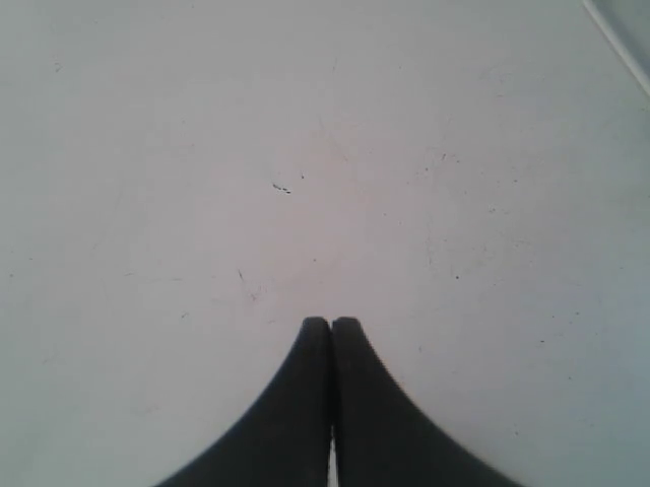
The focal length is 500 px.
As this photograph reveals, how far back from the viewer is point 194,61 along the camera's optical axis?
1.344 ft

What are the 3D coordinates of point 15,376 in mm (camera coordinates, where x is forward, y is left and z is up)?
(239, 146, -74)

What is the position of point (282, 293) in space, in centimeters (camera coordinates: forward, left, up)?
(26.6, 2.1, -3.9)

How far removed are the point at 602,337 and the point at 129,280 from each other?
0.801 ft

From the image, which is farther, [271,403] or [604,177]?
[604,177]

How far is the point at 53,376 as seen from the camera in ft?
0.783

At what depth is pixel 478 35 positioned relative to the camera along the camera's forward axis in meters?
0.410

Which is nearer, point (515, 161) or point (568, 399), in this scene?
point (568, 399)

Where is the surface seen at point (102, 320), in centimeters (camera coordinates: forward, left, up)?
(25.9, 11.4, -5.1)

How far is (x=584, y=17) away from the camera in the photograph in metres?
0.418

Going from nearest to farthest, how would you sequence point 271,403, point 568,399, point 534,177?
point 271,403
point 568,399
point 534,177

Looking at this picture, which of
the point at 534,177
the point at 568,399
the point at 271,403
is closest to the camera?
the point at 271,403

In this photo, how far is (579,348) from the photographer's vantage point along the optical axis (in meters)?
0.240

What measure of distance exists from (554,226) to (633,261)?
0.139ft

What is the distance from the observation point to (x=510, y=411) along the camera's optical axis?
222 mm

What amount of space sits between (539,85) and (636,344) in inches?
7.83

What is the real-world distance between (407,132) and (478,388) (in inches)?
6.95

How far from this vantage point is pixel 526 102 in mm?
352

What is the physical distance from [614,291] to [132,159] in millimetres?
300

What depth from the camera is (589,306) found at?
0.254 metres

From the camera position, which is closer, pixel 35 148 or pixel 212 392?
pixel 212 392

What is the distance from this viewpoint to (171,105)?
37.6 cm

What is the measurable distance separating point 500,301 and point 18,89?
386 mm
